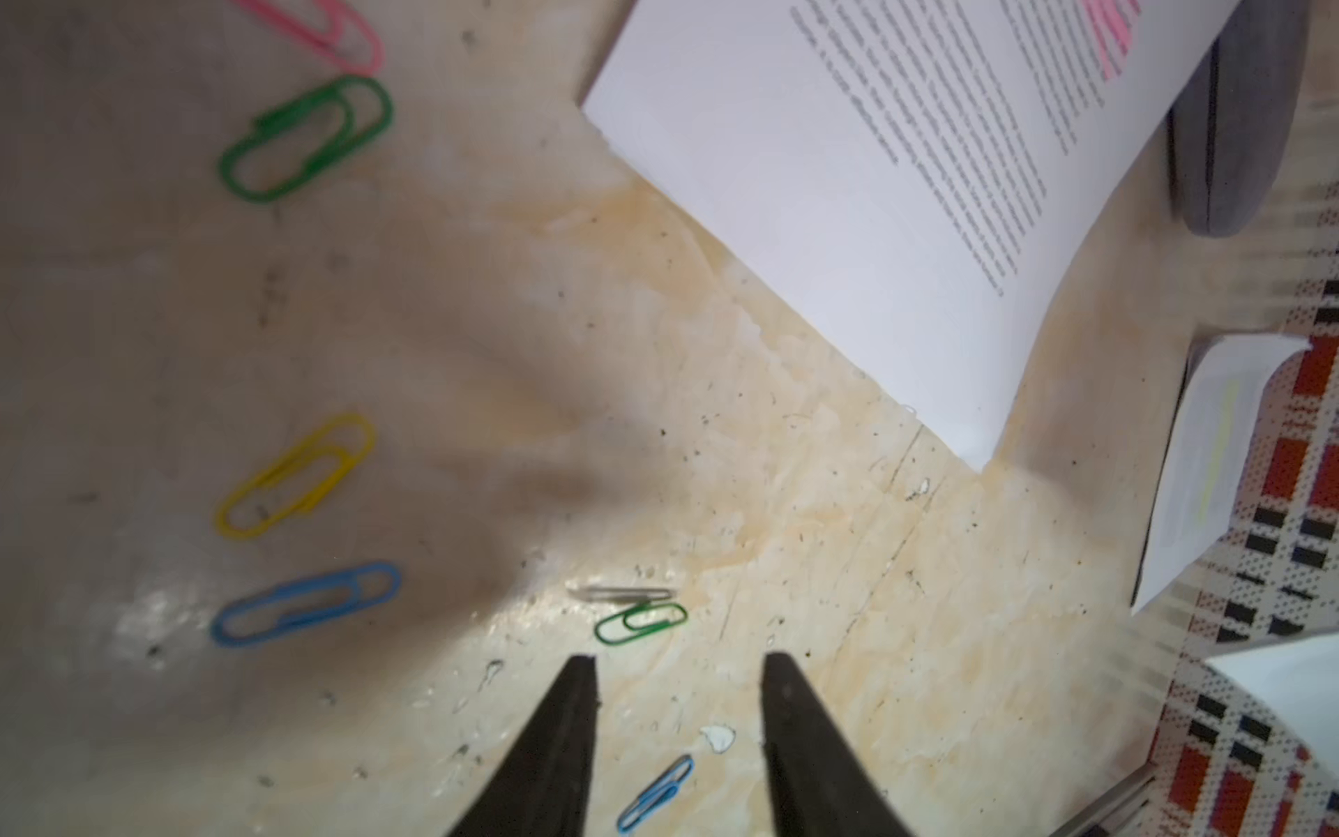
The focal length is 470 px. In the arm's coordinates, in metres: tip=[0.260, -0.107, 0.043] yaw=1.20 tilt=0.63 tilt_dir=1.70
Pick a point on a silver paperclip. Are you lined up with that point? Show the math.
Silver paperclip: at (620, 593)
Spot straight below the gripper: (608, 599)
Offset right in the picture ≈ 0.003 m
Offset up in the picture ≈ 0.001 m
Picture right, in the arm's axes = (cos(yaw), sin(yaw)) = (cos(1.20), sin(1.20)) = (0.362, 0.932)
Picture up, in the arm's axes = (-sin(yaw), cos(yaw)) = (-0.932, 0.362)
Move = offset right * picture right + offset up * picture up = 0.003 * (0.362, 0.932) + 0.001 * (-0.932, 0.362) = (0.000, 0.003) m
Target = tip + move = (0.260, -0.107) + (0.000, 0.003) = (0.260, -0.104) m
Length of the move = sqrt(0.000^2 + 0.003^2) = 0.003 m
Lined up (within 0.02 m)? 0.003 < 0.02, so yes
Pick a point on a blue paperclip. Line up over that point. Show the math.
Blue paperclip: at (660, 787)
Spot straight below the gripper: (608, 599)
Offset right in the picture ≈ 0.016 m
Offset up in the picture ≈ -0.066 m
Picture right, in the arm's axes = (cos(yaw), sin(yaw)) = (cos(1.20), sin(1.20)) = (0.362, 0.932)
Picture up, in the arm's axes = (-sin(yaw), cos(yaw)) = (-0.932, 0.362)
Move = offset right * picture right + offset up * picture up = 0.016 * (0.362, 0.932) + (-0.066) * (-0.932, 0.362) = (0.067, -0.009) m
Target = tip + move = (0.260, -0.107) + (0.067, -0.009) = (0.327, -0.116) m
Length of the move = sqrt(0.067^2 + (-0.009)^2) = 0.068 m
Already lined up (within 0.02 m)? 0.068 >= 0.02, so no
